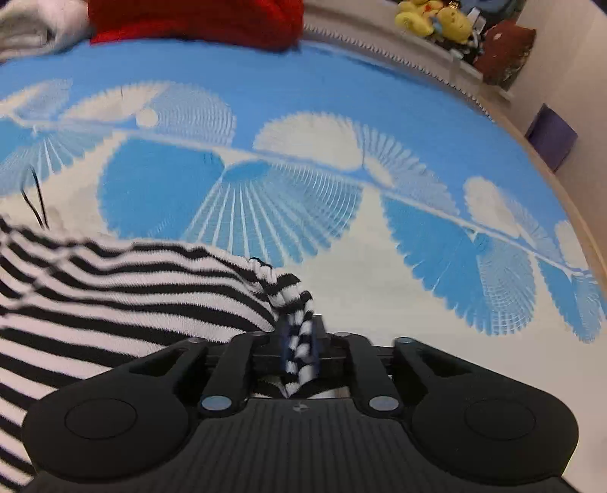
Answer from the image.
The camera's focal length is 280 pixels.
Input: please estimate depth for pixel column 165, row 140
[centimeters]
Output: 27 centimeters
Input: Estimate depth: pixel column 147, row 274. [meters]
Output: 0.15 meters
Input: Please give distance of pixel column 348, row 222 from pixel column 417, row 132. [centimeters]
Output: 31 centimeters
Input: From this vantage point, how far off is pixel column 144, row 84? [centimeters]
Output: 34 centimeters
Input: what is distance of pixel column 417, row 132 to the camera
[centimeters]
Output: 45 centimeters
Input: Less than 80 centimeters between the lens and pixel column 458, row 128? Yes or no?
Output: yes
